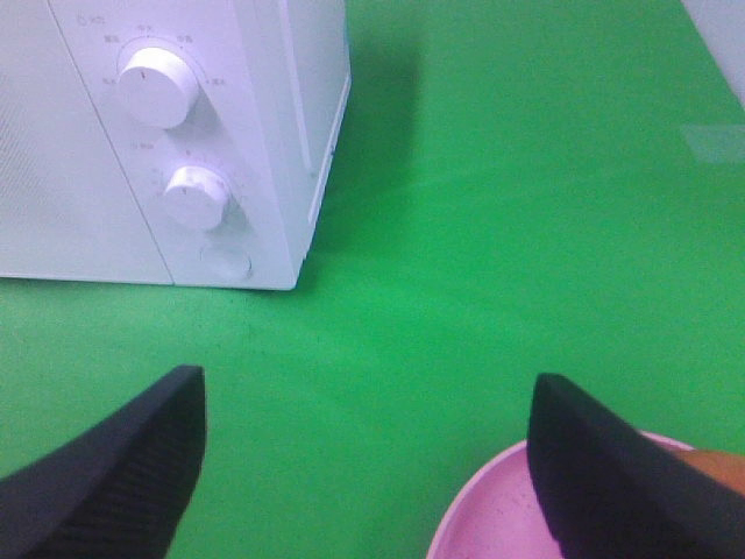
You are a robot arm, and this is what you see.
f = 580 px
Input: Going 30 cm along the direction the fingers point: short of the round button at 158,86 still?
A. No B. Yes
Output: A.
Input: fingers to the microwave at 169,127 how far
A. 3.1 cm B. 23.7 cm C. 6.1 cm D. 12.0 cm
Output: B.
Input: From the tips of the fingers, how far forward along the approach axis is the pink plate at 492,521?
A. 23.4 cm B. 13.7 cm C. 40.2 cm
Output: B.
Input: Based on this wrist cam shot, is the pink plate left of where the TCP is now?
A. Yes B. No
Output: B.
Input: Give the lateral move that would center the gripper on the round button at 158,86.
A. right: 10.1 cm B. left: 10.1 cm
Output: B.
